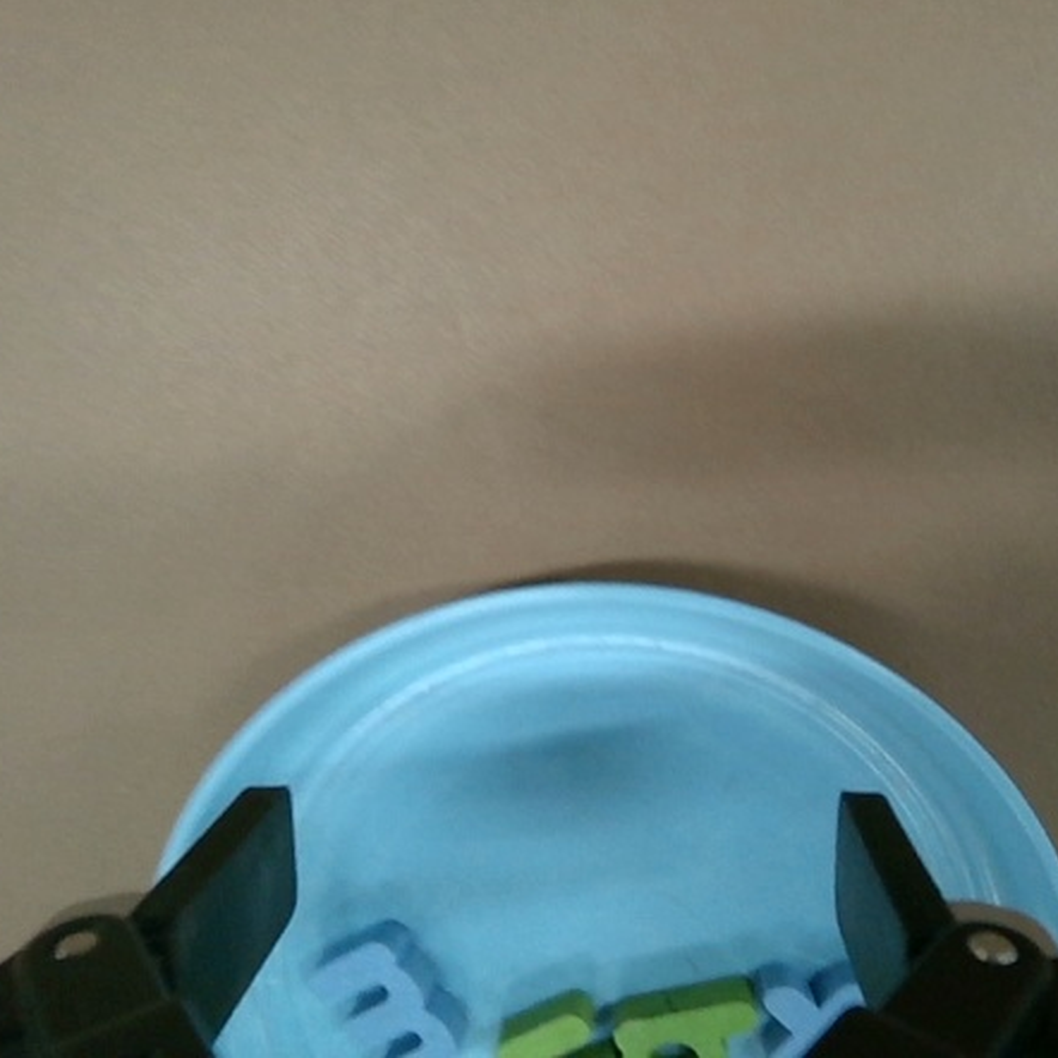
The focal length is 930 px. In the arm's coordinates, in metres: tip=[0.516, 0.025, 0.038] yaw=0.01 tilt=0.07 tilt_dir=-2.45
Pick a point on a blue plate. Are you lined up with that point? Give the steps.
Blue plate: at (580, 781)
Going straight down, the gripper lands at: (586, 750)
Error right in the picture ≈ -0.002 m
Error up in the picture ≈ -0.007 m
Picture right, in the arm's axes = (cos(yaw), sin(yaw)) = (cos(0.01), sin(0.01)) = (1.000, 0.010)
Picture up, in the arm's axes = (-sin(yaw), cos(yaw)) = (-0.010, 1.000)
Move = error right × picture right + error up × picture up = -0.002 × (1.000, 0.010) + (-0.007) × (-0.010, 1.000) = (-0.002, -0.007) m
Target = tip + move = (0.516, 0.025) + (-0.002, -0.007) = (0.514, 0.018) m
Length of the move = √((-0.002)² + (-0.007)²) = 0.007 m
Lined up (within 0.02 m)? 0.007 < 0.02, so yes
